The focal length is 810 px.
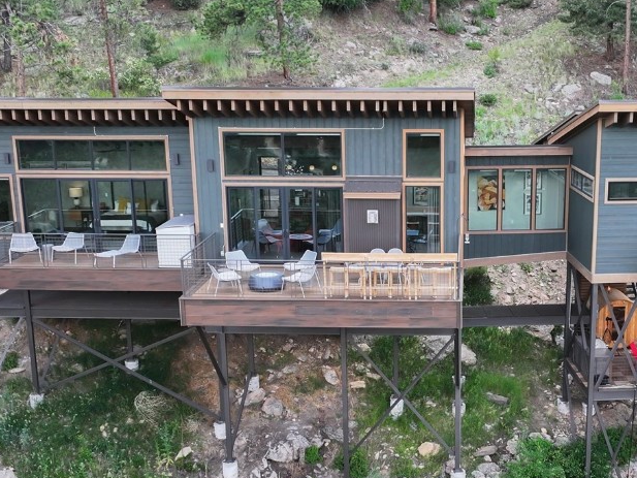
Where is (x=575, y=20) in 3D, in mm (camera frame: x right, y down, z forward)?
(10106, -8613, 31241)

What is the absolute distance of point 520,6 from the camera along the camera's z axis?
39.8m

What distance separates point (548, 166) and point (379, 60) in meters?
16.7

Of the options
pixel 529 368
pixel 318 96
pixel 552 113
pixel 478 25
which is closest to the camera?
pixel 318 96

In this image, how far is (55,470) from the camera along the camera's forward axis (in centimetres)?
1745

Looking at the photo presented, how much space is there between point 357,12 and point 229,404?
23845 millimetres

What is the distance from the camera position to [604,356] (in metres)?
16.9

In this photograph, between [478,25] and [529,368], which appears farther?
[478,25]

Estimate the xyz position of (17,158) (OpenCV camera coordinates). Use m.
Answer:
(-6.54, -1.74, 18.58)

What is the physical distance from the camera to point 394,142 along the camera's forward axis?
16.8 m

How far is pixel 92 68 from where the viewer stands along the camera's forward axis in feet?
100

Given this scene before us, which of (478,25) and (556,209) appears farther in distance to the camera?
(478,25)

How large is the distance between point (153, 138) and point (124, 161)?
2.83 ft

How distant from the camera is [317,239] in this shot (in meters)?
17.4

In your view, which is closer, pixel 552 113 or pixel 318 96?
pixel 318 96

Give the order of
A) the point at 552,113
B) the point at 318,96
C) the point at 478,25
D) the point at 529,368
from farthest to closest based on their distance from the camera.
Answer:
the point at 478,25 > the point at 552,113 > the point at 529,368 > the point at 318,96

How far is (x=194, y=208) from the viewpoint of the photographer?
17690mm

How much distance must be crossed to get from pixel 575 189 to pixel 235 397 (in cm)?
909

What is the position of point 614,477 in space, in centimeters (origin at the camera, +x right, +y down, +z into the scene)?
(695, 561, 1812)

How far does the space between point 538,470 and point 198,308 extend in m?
8.00

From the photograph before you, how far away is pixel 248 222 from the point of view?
17519 mm

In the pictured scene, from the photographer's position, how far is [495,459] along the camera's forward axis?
17.8m

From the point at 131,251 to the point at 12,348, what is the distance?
4.59 meters
